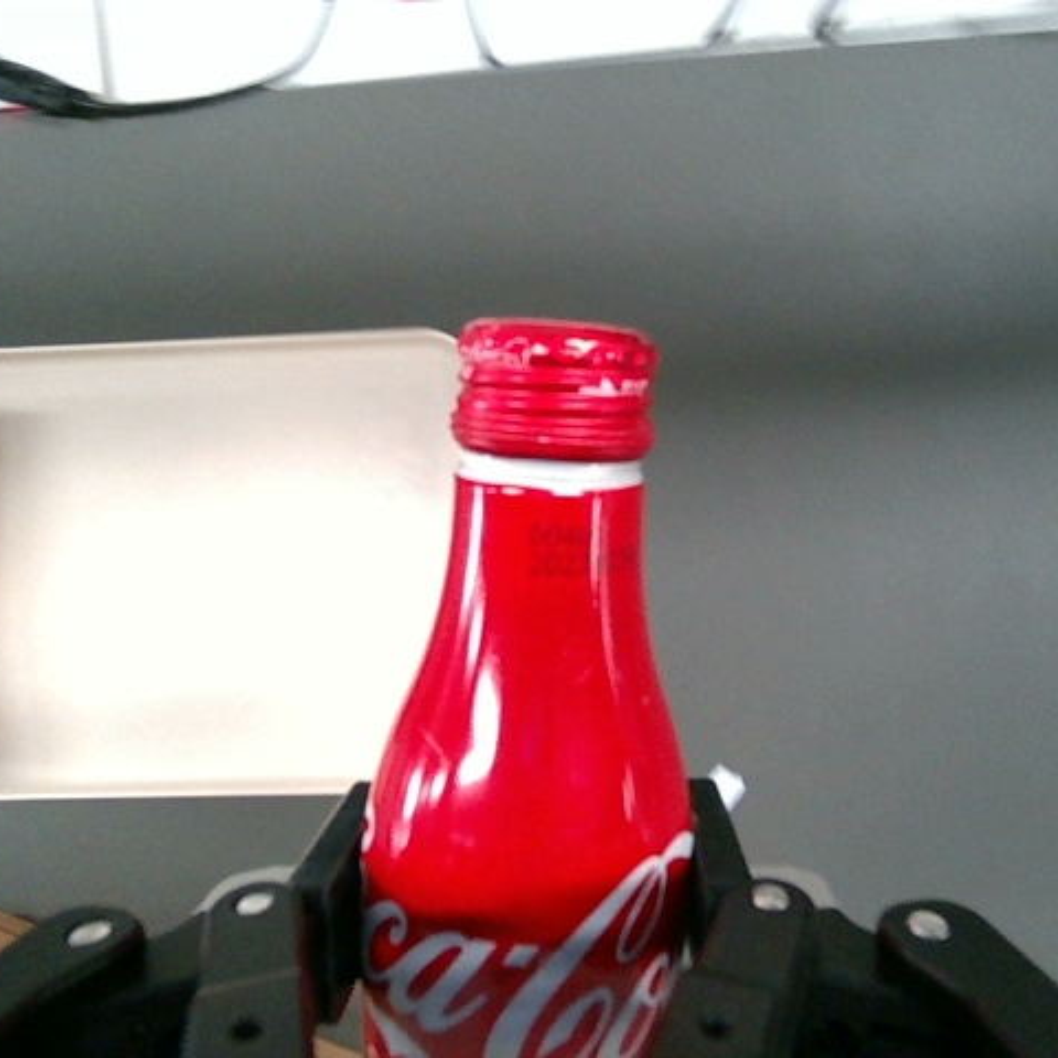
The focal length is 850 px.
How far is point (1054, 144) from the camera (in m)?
0.490
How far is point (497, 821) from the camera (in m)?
0.106
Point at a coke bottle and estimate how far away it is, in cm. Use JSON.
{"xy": [530, 838], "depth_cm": 10.5}
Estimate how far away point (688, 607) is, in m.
0.498
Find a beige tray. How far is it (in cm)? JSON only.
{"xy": [201, 527], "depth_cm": 50.5}
